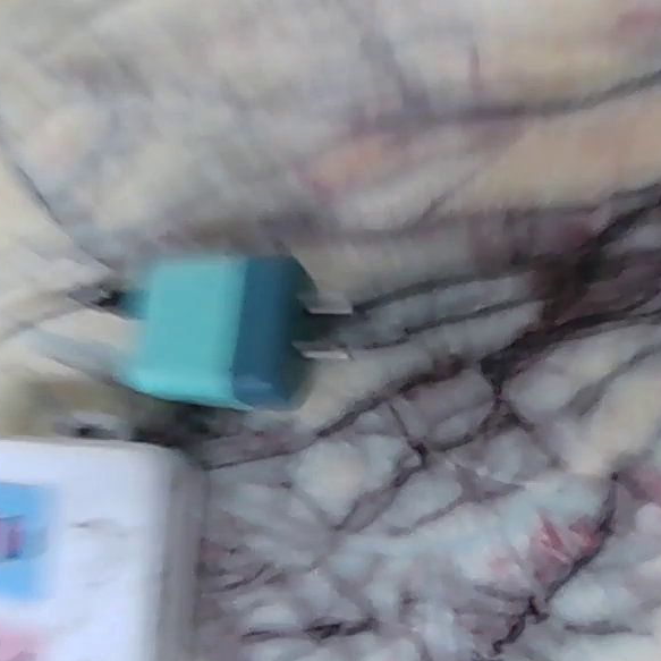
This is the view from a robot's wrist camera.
Input: Would shifting the strip a little to the left in the picture bring it closer to the teal plug there?
Output: no
Input: If a tool must reach the strip from the side facing the teal plug, is that left or right, from the camera's view?
Output: right
Input: If your eyes travel down the frame, which of the teal plug or the strip is the final one they meet?
Output: the strip
